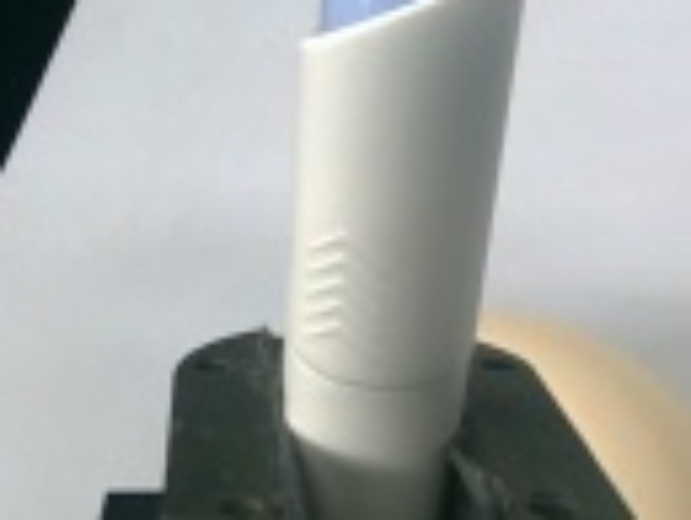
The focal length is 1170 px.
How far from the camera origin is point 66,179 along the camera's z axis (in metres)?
0.487

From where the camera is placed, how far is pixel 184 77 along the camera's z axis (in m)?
0.459

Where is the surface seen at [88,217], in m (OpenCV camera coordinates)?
(-0.104, -0.017, 0.463)

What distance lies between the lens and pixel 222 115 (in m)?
0.433

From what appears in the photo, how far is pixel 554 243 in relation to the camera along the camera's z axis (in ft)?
1.016

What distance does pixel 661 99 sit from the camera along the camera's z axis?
308 mm

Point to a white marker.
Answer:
(393, 260)

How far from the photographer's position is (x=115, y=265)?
1.436 feet

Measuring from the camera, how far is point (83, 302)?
44.2cm

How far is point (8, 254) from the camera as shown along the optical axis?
1.623ft

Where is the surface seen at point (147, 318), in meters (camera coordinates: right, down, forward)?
(-0.071, 0.021, 0.411)

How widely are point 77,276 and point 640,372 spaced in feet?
1.017

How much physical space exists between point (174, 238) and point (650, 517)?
284 mm
